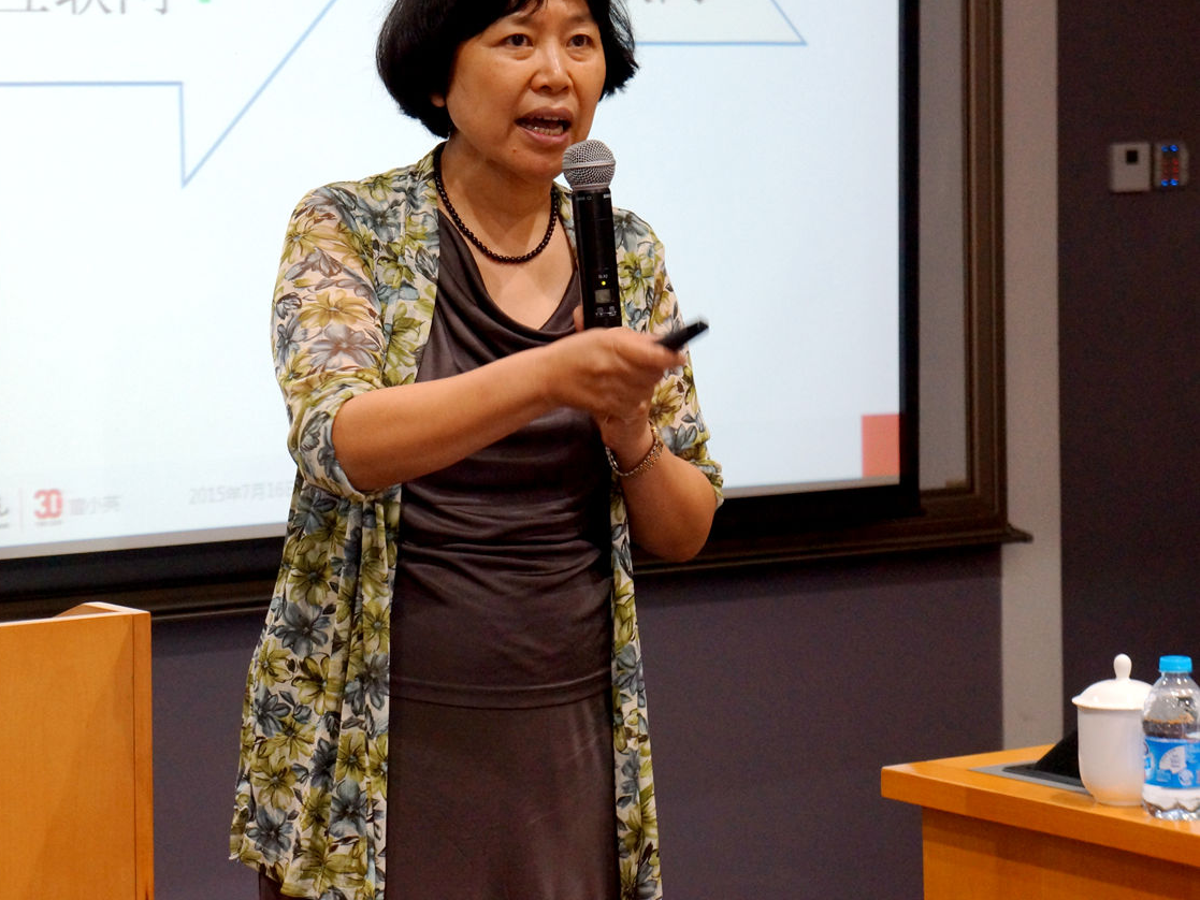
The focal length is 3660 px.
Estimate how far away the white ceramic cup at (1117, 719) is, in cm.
352.0
